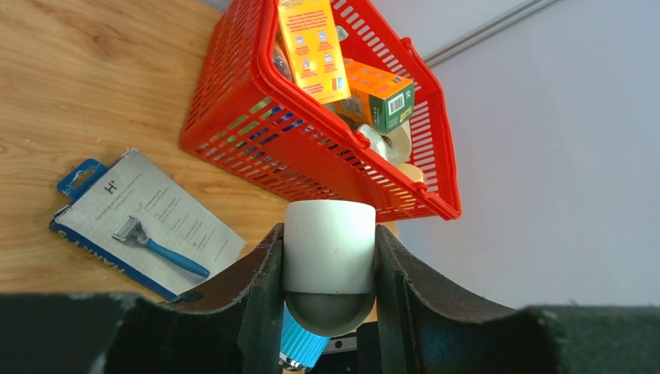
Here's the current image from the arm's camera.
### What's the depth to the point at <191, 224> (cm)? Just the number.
42.5

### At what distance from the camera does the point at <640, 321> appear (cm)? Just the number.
3.3

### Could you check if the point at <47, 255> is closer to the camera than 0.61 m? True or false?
True

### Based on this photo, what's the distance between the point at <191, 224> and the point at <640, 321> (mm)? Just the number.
448

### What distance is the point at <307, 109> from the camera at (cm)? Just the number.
33.9

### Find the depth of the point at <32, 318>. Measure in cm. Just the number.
3.2

